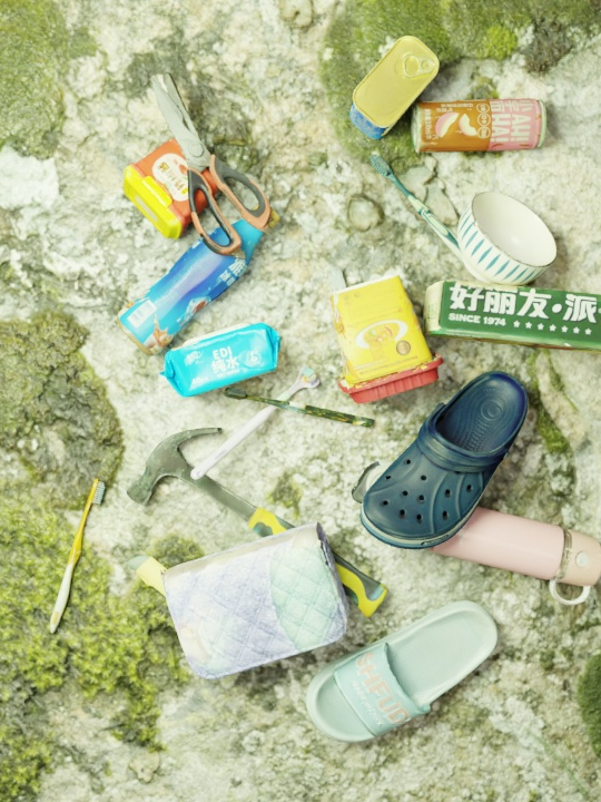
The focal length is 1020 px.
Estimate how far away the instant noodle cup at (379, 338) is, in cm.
114.9
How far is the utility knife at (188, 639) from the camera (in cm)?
121.3
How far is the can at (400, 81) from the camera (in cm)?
115.4
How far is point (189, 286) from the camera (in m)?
1.137
